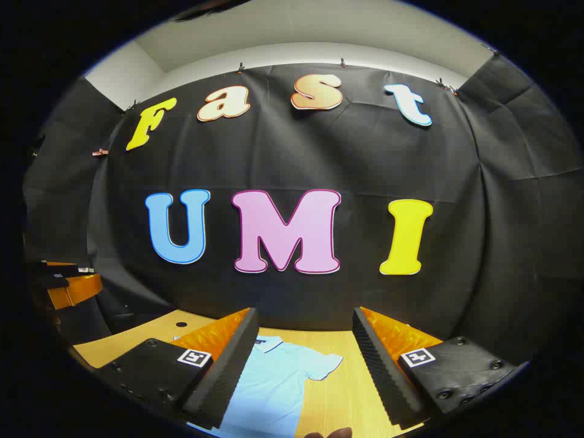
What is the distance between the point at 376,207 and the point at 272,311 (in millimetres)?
575

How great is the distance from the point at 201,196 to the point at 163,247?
0.891ft

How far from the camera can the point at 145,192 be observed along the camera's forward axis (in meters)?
0.595

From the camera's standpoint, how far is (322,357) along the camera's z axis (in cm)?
46.9

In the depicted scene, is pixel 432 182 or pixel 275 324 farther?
pixel 275 324

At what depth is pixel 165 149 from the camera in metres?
0.618

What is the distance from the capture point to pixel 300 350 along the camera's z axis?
0.522m

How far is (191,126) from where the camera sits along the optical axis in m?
0.640

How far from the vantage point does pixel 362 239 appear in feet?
1.983

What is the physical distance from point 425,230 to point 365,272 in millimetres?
274

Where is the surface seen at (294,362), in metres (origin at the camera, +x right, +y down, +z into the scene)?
(-0.004, 0.507, 0.448)

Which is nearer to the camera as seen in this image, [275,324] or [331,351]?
[331,351]

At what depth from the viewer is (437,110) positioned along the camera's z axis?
0.504 m

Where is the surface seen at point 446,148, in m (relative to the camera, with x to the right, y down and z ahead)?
(0.578, -0.312, 0.519)

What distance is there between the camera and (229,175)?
25.12 inches

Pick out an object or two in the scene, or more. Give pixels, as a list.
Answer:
- wooden table (340, 395)

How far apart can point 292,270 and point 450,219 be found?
2.033ft
